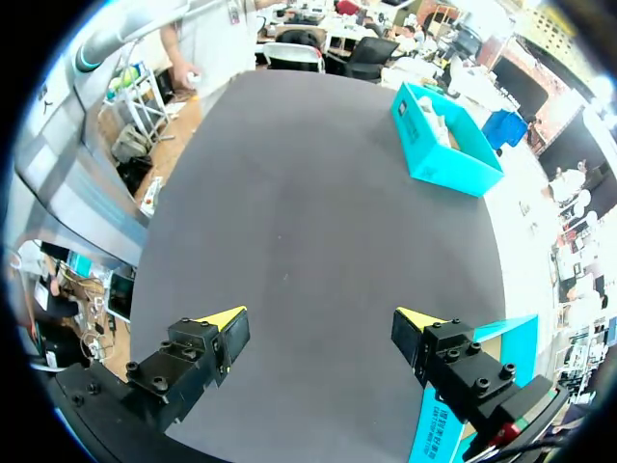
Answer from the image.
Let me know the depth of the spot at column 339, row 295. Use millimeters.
About 363 millimeters

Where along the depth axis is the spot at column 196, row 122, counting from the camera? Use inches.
About 58.6 inches

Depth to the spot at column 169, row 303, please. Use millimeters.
About 303 millimeters

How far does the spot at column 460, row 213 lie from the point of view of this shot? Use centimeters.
About 48.7 centimeters

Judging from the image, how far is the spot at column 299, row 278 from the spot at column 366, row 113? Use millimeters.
About 587 millimeters

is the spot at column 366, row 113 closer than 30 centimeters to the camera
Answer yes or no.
No

